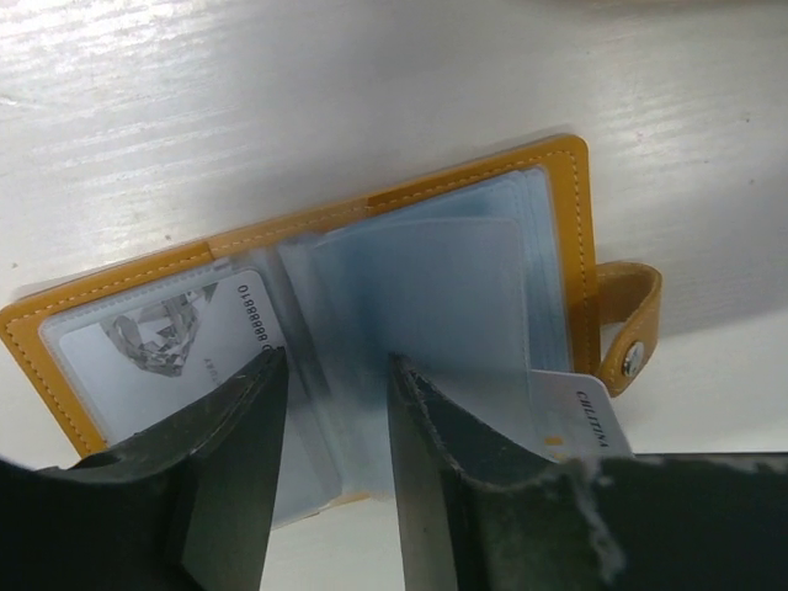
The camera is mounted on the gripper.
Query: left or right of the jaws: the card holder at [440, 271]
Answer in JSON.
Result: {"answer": "right"}
